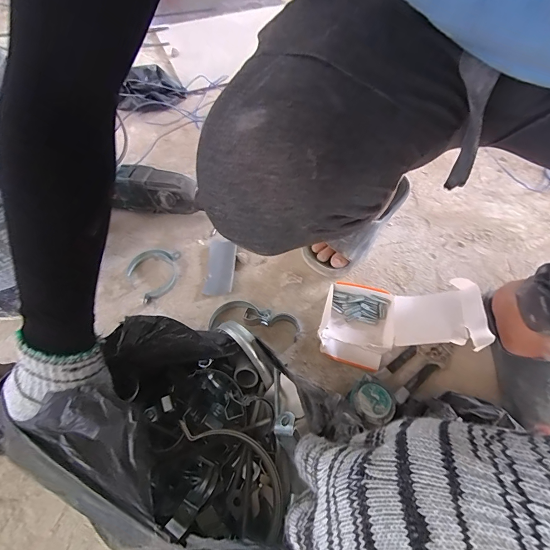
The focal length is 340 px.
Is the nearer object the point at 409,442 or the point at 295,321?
the point at 409,442

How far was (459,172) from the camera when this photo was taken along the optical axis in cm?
38.7

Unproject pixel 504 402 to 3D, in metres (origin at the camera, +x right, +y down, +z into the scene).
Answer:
(0.328, 0.182, 0.486)

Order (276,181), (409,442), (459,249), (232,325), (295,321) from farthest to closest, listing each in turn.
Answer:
(459,249), (295,321), (232,325), (276,181), (409,442)

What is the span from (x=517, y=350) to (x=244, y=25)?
1549 millimetres

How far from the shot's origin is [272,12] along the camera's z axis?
5.006ft

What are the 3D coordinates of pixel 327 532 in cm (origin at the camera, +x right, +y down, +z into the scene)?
(2.5, 12.1, 16.0)

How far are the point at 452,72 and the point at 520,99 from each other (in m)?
0.101

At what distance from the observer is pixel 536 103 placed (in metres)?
0.354

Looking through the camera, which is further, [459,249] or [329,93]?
[459,249]

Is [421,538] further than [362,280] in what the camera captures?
No

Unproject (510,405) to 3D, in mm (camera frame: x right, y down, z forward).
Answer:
(329, 183, 475)

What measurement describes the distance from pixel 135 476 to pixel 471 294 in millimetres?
502

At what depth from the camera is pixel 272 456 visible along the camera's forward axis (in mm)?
438

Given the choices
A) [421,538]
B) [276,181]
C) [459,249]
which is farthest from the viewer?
[459,249]

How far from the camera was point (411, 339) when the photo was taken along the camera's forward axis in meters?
0.517

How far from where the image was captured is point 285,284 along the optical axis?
0.625 m

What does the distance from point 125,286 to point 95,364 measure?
0.334 metres

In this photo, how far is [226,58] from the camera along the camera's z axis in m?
1.381

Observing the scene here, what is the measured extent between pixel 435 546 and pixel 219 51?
1595mm

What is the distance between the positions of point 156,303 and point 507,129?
0.589 m

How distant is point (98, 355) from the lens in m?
0.336

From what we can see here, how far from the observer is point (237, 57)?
1.408 meters
